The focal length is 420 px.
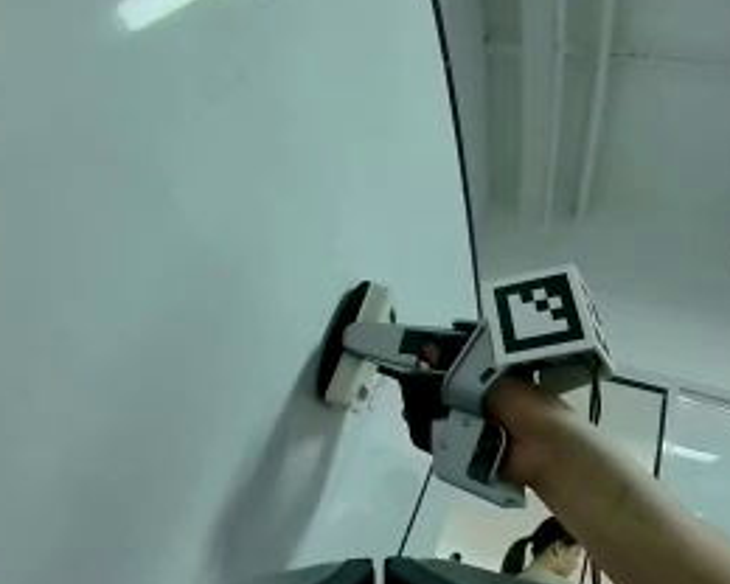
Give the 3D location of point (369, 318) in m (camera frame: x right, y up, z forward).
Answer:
(0.004, -0.022, 0.356)

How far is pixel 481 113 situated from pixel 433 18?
6.694ft

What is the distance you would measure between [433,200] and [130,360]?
1.403ft

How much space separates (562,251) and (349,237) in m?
2.454

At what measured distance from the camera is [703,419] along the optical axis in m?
1.684

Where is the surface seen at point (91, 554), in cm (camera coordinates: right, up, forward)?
(-13.9, -12.7, 16.4)

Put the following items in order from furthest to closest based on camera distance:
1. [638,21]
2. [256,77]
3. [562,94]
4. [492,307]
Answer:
[562,94] → [638,21] → [492,307] → [256,77]

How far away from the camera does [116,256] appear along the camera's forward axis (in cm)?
17.7

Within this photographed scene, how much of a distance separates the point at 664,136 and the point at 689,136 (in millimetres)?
141

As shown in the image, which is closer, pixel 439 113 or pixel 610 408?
pixel 439 113

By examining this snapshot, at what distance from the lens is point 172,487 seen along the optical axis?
213 mm

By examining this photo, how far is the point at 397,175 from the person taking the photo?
428mm

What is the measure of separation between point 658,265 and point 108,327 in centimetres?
279.7

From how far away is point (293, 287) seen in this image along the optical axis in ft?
0.985

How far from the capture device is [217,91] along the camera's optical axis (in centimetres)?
21.6

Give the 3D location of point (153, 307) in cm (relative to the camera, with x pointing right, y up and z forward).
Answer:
(-10.5, -0.6, 19.8)

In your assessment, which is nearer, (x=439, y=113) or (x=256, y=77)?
(x=256, y=77)

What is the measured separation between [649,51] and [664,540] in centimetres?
239.5

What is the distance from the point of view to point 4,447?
0.132m

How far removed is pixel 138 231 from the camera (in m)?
0.186

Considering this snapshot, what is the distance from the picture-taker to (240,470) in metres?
0.265

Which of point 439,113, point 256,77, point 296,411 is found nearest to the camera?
point 256,77
